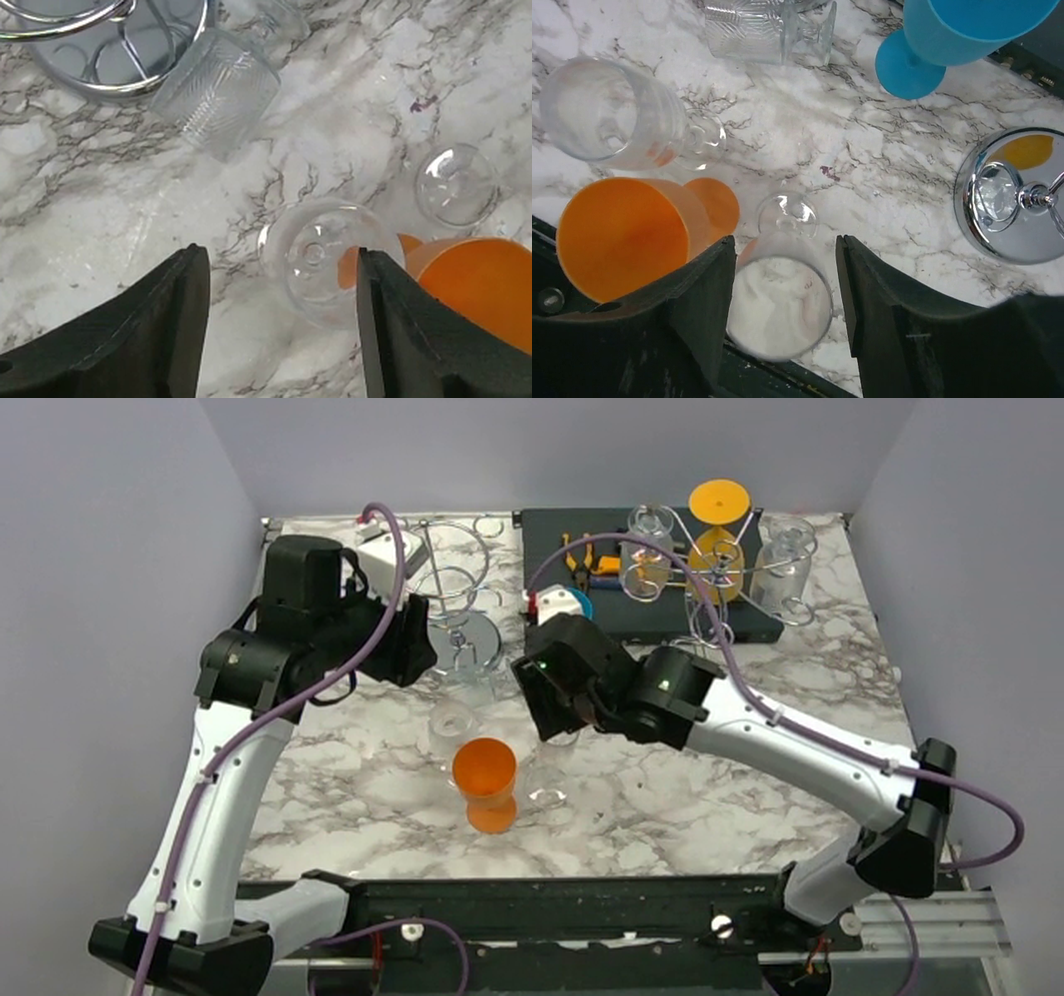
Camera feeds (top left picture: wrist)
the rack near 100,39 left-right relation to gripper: Left
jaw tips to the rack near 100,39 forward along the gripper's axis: 26.6cm
